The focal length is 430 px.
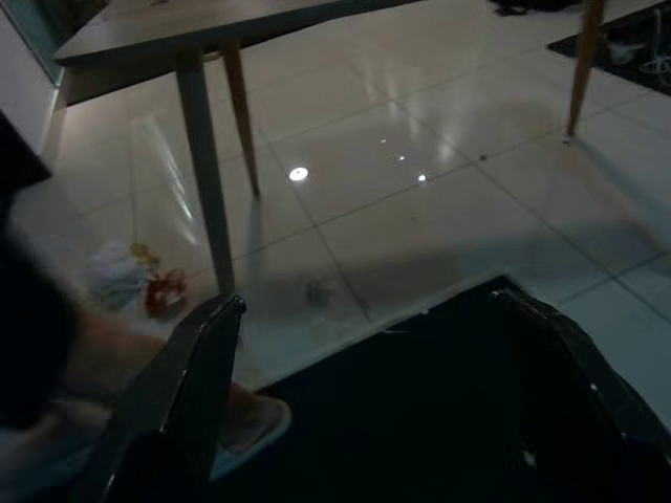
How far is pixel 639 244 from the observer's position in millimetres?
1088

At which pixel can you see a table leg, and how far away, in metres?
[208,189], 0.814 metres

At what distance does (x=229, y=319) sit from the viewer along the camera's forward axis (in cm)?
9.6

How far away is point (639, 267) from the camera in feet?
3.42

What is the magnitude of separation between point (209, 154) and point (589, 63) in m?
1.08

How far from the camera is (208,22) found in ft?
1.89

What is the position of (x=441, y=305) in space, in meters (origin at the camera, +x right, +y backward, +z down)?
(0.245, -1.058, 0.137)

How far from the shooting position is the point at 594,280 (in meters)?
1.04

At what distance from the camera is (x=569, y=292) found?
3.359 ft

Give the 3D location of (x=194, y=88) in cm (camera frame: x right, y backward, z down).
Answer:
(-23.3, -67.9, -25.5)

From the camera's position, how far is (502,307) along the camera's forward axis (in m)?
0.10

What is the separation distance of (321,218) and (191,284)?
0.44 meters

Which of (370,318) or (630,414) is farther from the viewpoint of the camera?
(370,318)

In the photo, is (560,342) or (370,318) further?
(370,318)

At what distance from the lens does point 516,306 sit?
3.92 inches

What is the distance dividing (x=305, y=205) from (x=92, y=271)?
0.66 m

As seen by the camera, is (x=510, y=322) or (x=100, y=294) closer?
(x=510, y=322)

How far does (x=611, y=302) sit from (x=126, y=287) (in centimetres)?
126.9
